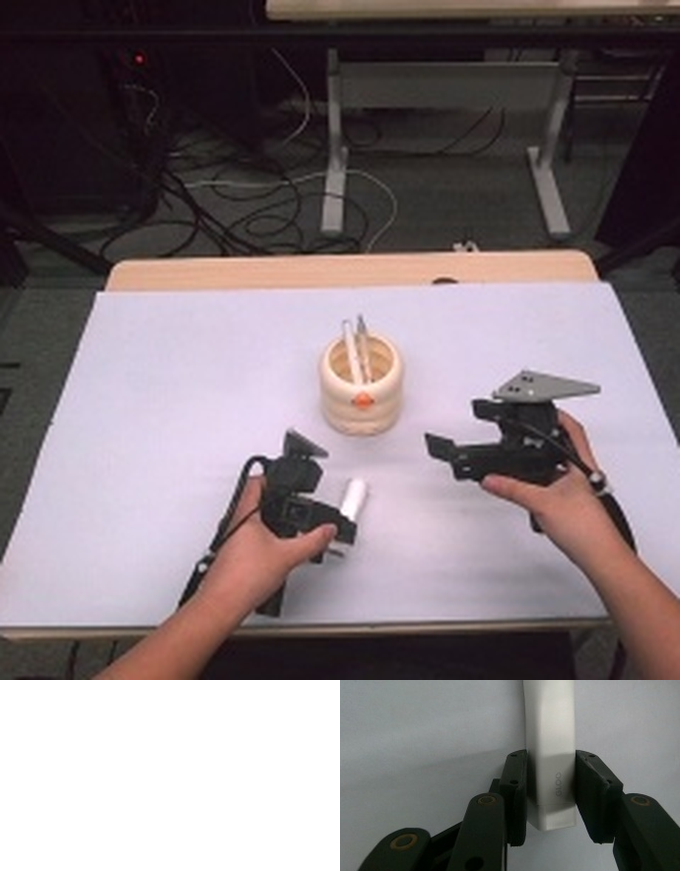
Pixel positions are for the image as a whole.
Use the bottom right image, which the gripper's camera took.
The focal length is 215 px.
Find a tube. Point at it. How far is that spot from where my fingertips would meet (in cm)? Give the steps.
Where the fingertips would meet: pixel (555, 770), depth ≈ 11.2 cm
Tube: pixel (549, 722), depth ≈ 8.7 cm
Ahead = object depth - fingertip depth = 8.7 - 11.2 = -2.5 cm
Right of the fingertips ≈ -0.4 cm
Down from the fingertips ≈ -2.0 cm
Distance = sqrt(ahead^2 + right^2 + down^2) = sqrt((-2.5)^2 + (-0.4)^2 + (-2.0)^2) = 3.2 cm
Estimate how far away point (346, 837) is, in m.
0.081
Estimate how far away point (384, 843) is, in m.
0.053
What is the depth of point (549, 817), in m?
0.091
